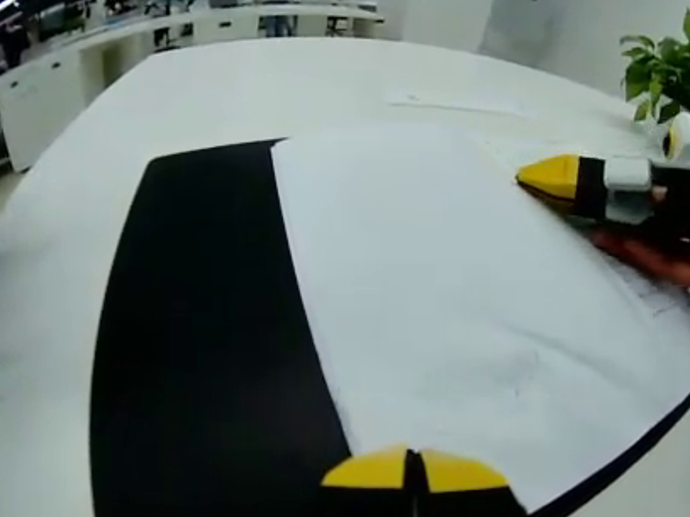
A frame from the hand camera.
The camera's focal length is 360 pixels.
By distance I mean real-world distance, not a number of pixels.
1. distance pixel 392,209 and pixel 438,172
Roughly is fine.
~7 centimeters.
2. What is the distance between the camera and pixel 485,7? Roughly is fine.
~227 centimeters.
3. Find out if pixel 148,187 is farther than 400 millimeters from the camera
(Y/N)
N.
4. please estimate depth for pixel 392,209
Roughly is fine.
~23 centimeters.
